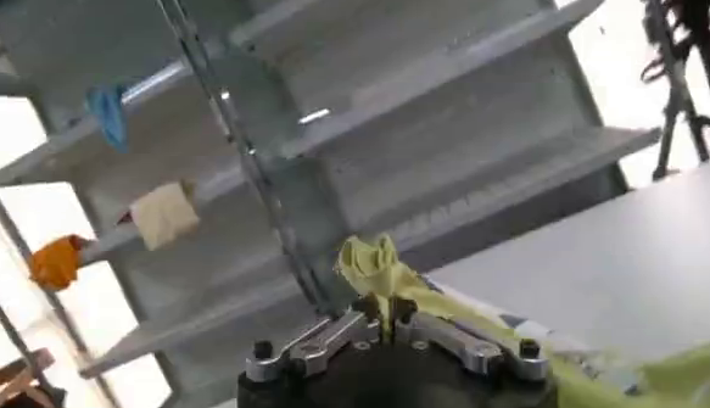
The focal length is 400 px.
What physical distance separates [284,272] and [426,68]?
84.7 centimetres

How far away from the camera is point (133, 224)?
125.2 cm

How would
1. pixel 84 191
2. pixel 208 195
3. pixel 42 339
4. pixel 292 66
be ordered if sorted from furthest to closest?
1. pixel 42 339
2. pixel 84 191
3. pixel 292 66
4. pixel 208 195

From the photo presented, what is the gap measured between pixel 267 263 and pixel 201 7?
3.034 feet

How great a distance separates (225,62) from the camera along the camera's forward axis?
1049mm

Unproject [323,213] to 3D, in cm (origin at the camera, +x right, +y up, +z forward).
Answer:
(-10.4, -3.2, 132.8)

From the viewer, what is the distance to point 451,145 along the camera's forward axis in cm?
139.2

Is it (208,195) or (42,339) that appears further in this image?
(42,339)

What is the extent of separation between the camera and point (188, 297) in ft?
5.401

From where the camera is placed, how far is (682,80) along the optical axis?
0.857 m

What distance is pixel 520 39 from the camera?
0.960 meters

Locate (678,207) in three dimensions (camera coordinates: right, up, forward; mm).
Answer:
(384, -4, 468)

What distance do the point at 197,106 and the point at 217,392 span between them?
1109 millimetres

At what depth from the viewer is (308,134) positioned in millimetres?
1106

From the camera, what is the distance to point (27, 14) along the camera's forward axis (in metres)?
1.372

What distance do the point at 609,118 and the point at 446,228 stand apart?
72.8cm
